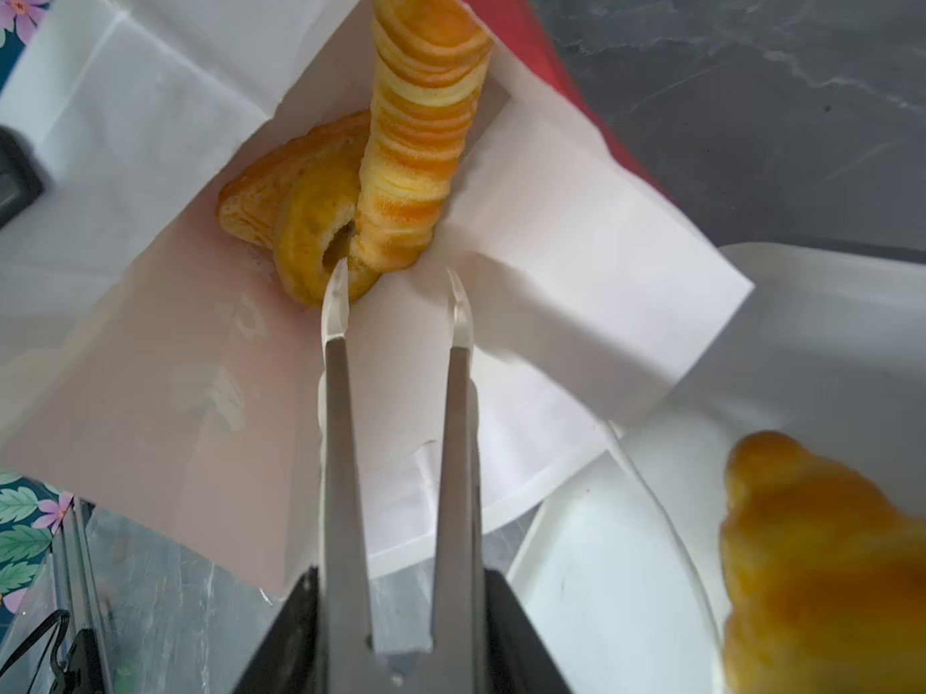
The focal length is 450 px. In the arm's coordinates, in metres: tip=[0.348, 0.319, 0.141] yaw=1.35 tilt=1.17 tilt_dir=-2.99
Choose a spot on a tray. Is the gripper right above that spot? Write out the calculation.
Tray: at (870, 339)
Where the gripper would land: (586, 612)
Gap right in the picture ≈ 0.108 m
Gap up in the picture ≈ 0.068 m
Picture right, in the arm's axes = (cos(yaw), sin(yaw)) = (cos(1.35), sin(1.35)) = (0.219, 0.976)
Picture up, in the arm's axes = (-sin(yaw), cos(yaw)) = (-0.976, 0.219)
Move = gap right * picture right + gap up * picture up = 0.108 * (0.219, 0.976) + 0.068 * (-0.976, 0.219) = (-0.043, 0.120) m
Target = tip + move = (0.348, 0.319) + (-0.043, 0.120) = (0.305, 0.439) m
Length of the move = sqrt((-0.043)^2 + 0.120^2) = 0.127 m
Lined up (within 0.02 m)? 0.127 >= 0.02, so no
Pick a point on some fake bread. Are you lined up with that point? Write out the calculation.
Fake bread: at (373, 179)
Where the gripper would land: (586, 612)
Gap right in the picture ≈ -0.022 m
Gap up in the picture ≈ 0.151 m
Picture right, in the arm's axes = (cos(yaw), sin(yaw)) = (cos(1.35), sin(1.35)) = (0.219, 0.976)
Picture up, in the arm's axes = (-sin(yaw), cos(yaw)) = (-0.976, 0.219)
Move = gap right * picture right + gap up * picture up = -0.022 * (0.219, 0.976) + 0.151 * (-0.976, 0.219) = (-0.152, 0.012) m
Target = tip + move = (0.348, 0.319) + (-0.152, 0.012) = (0.196, 0.331) m
Length of the move = sqrt((-0.152)^2 + 0.012^2) = 0.152 m
Lined up (within 0.02 m)? 0.152 >= 0.02, so no
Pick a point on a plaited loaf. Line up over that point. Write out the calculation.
Plaited loaf: at (413, 109)
Where the gripper would land: (586, 612)
Gap right in the picture ≈ 0.012 m (measured parallel to the ground, though from here the point appears left of the landing spot)
Gap up in the picture ≈ 0.145 m
Picture right, in the arm's axes = (cos(yaw), sin(yaw)) = (cos(1.35), sin(1.35)) = (0.219, 0.976)
Picture up, in the arm's axes = (-sin(yaw), cos(yaw)) = (-0.976, 0.219)
Move = gap right * picture right + gap up * picture up = 0.012 * (0.219, 0.976) + 0.145 * (-0.976, 0.219) = (-0.139, 0.043) m
Target = tip + move = (0.348, 0.319) + (-0.139, 0.043) = (0.209, 0.362) m
Length of the move = sqrt((-0.139)^2 + 0.043^2) = 0.145 m
Lined up to begin with (within 0.02 m)? 0.145 >= 0.02, so no
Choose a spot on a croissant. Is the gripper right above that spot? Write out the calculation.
Croissant: at (837, 575)
Where the gripper would land: (586, 612)
Gap right in the picture ≈ 0.073 m
Gap up in the picture ≈ 0.003 m
Picture right, in the arm's axes = (cos(yaw), sin(yaw)) = (cos(1.35), sin(1.35)) = (0.219, 0.976)
Picture up, in the arm's axes = (-sin(yaw), cos(yaw)) = (-0.976, 0.219)
Move = gap right * picture right + gap up * picture up = 0.073 * (0.219, 0.976) + 0.003 * (-0.976, 0.219) = (0.013, 0.072) m
Target = tip + move = (0.348, 0.319) + (0.013, 0.072) = (0.361, 0.391) m
Length of the move = sqrt(0.013^2 + 0.072^2) = 0.073 m
Lined up (within 0.02 m)? 0.073 >= 0.02, so no
